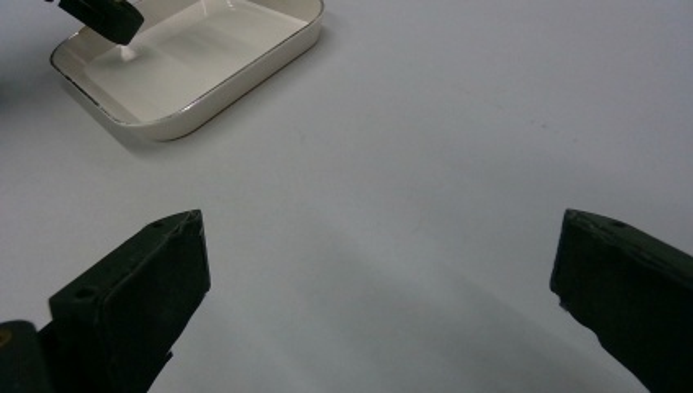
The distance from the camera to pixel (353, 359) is 0.117 metres.
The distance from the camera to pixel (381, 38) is 0.229 metres.
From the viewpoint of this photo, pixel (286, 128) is 0.190 metres away.
